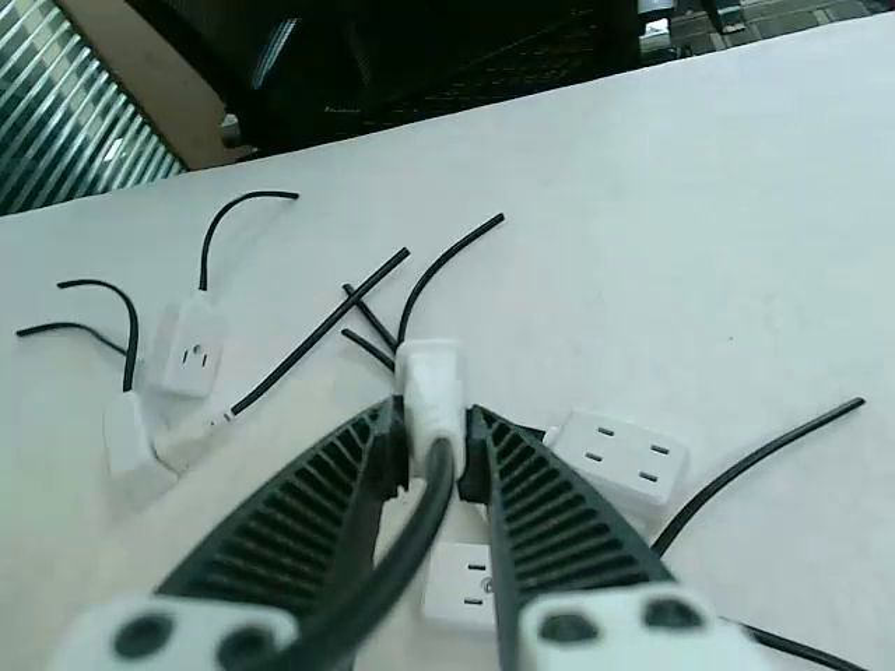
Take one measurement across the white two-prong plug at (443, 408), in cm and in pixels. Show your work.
Physical span ≈ 1.3 cm
Endpoints: (405, 412), (466, 407)
Span in the image = √((466 − 405)² + (412 − 407)²) = 61 px
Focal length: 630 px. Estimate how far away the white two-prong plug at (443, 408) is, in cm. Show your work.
Distance = focal length × physical span / span in the image = 630 × 1.3 / 61 = 13.4 cm
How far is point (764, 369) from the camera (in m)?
0.268
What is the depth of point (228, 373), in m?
0.348
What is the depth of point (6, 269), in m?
0.473
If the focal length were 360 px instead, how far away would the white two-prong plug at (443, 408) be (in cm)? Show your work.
Distance = focal length × physical span / span in the image = 360 × 1.3 / 61 = 7.7 cm
